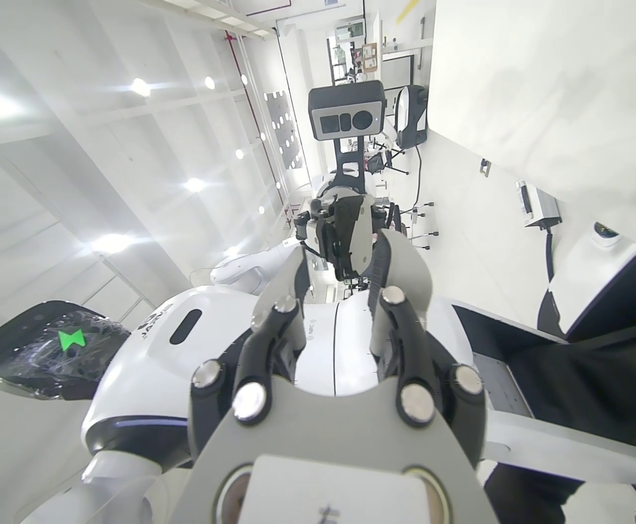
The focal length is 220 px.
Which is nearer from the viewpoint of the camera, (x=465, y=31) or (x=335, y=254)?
(x=335, y=254)

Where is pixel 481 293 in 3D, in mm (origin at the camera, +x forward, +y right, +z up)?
(1751, 1147, -384)

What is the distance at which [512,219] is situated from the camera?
1.326m

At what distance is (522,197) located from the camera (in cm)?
111.0

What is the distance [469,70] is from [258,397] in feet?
1.677

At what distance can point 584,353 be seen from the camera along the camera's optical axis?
418 mm

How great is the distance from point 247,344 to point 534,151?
32.7 cm

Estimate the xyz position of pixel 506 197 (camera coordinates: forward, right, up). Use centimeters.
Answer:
(136.1, 104.3, 29.5)

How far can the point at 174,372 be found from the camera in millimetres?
337

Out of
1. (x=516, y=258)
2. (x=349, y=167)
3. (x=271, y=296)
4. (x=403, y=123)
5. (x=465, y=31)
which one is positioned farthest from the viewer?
(x=403, y=123)

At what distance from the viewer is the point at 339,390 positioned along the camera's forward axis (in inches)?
11.95

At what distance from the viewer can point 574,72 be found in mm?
192

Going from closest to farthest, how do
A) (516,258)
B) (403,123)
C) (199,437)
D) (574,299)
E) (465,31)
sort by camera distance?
(199,437)
(465,31)
(574,299)
(516,258)
(403,123)

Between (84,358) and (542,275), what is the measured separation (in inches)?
66.73

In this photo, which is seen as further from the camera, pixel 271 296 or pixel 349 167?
pixel 349 167

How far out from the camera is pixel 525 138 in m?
0.254

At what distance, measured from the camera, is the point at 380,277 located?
0.102 m

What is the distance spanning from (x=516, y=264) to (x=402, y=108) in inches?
93.02

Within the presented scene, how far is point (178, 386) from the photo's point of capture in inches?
12.94

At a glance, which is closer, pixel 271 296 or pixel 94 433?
pixel 271 296

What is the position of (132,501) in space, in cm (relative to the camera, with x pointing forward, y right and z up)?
(29.8, -27.9, -35.1)

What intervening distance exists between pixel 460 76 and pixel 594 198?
1.111 ft

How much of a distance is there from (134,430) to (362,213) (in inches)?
17.64
